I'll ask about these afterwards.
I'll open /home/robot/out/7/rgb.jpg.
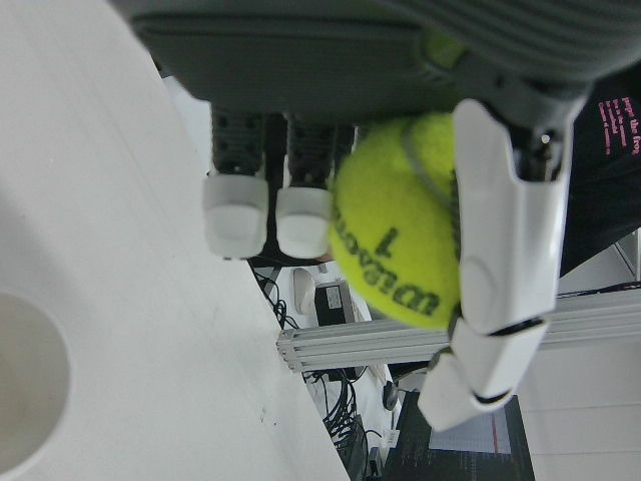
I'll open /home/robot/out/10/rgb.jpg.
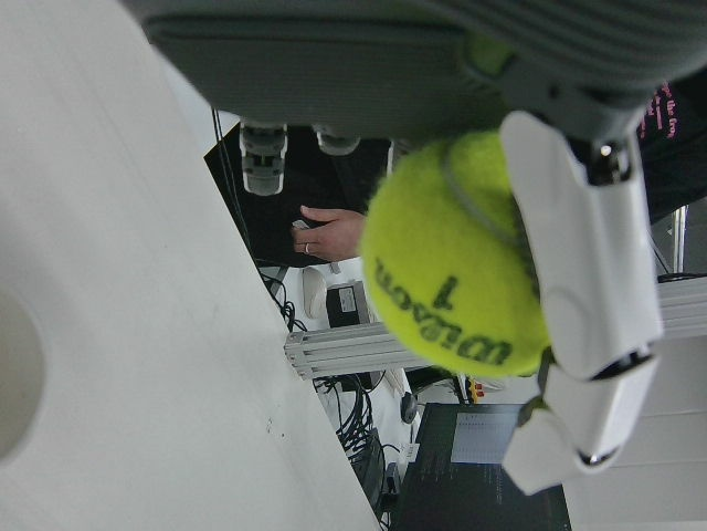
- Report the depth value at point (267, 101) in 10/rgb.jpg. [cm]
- Around 9.1 centimetres
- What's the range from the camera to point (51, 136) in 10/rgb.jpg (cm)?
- Around 39.0 centimetres
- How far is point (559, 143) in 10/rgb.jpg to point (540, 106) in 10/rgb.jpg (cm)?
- Around 0.6 centimetres
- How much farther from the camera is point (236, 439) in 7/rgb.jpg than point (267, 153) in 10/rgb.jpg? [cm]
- 38.9 centimetres
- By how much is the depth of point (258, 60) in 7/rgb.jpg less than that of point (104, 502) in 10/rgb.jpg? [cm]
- 29.8 centimetres
